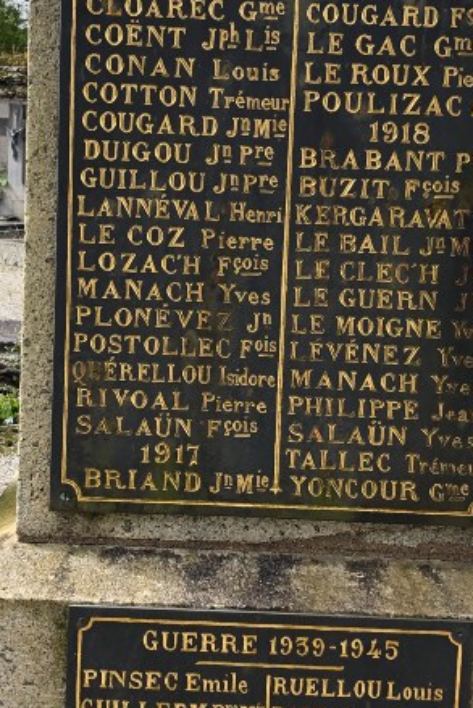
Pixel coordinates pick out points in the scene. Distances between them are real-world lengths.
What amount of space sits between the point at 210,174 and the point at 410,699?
120cm

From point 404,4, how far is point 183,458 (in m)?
1.09

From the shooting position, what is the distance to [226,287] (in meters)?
2.82

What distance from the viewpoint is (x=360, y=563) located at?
290 cm

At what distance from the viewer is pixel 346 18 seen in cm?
273

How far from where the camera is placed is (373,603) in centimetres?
280

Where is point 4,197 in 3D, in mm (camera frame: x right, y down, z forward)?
(-3508, -2364, 19310)

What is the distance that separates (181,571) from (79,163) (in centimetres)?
92

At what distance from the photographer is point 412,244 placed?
282cm

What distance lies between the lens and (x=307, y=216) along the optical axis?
2.80m

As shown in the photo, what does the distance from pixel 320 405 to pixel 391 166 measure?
0.54 m

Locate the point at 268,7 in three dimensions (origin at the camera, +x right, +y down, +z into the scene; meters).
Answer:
(0.07, -0.73, 2.72)

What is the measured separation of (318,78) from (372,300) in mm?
494

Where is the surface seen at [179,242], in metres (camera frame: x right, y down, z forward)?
(-0.12, -0.24, 2.79)

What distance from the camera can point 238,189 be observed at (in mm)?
2782

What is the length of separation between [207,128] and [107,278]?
0.39m

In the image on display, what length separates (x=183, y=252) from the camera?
9.18 feet

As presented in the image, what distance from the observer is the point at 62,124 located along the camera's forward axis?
274 centimetres
